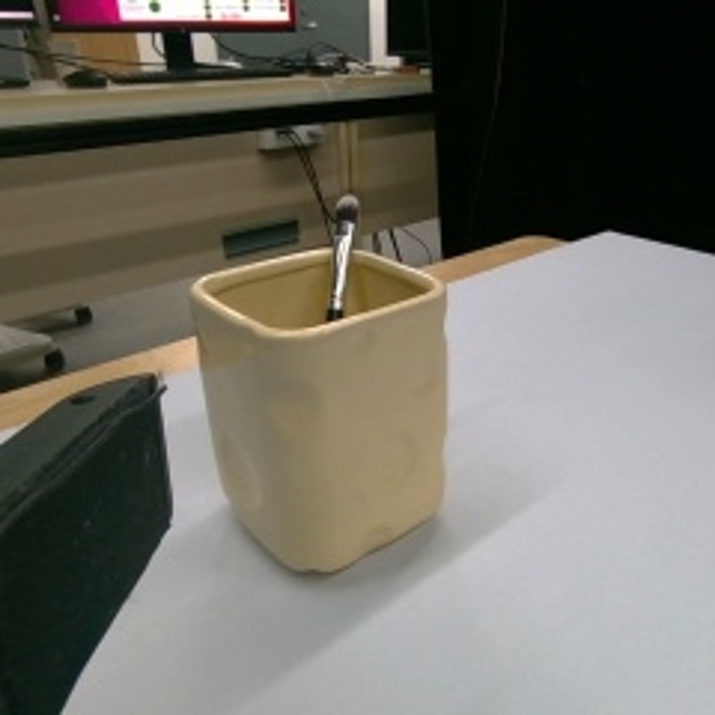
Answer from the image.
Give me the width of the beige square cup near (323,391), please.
3.7 in
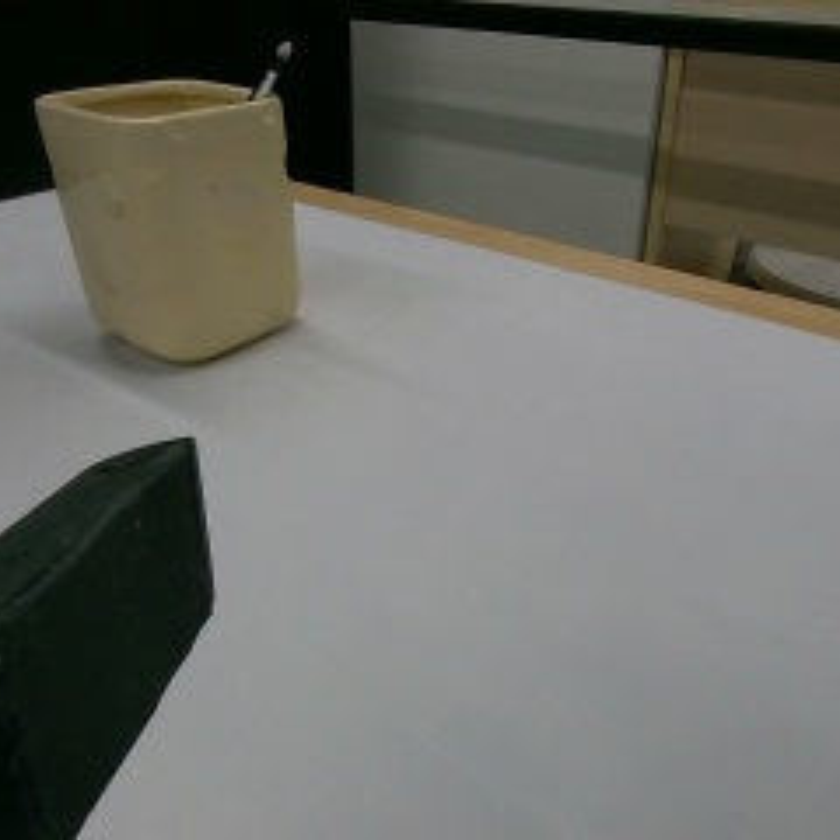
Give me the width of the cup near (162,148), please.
3.9 in
